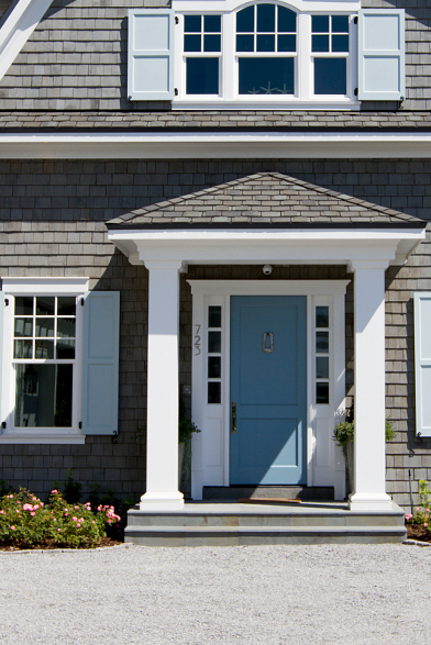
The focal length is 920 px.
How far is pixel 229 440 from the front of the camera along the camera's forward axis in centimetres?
1022

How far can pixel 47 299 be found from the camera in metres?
10.2

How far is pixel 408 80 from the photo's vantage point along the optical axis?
10.2 metres

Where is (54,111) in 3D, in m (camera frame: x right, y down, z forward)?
(-1.80, -2.36, 10.31)

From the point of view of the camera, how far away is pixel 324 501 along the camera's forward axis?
995 cm

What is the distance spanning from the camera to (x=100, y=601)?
6.64 metres

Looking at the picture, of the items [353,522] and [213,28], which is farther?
[213,28]

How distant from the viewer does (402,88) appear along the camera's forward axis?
10160 mm

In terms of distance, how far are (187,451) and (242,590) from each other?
3.12m

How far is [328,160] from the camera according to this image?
10.0m

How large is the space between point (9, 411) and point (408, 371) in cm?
429

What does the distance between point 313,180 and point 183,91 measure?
5.95 ft

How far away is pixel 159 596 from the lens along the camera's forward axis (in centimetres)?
676

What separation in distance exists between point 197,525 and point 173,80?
15.9 feet

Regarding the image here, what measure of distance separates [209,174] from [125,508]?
3676mm

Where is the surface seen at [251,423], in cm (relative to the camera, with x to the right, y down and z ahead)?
(40, 111, 1024)

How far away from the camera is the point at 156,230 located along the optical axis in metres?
8.85

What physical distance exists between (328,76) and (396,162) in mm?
1312

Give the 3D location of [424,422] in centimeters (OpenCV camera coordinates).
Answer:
(222, 106, 981)

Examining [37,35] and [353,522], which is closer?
[353,522]
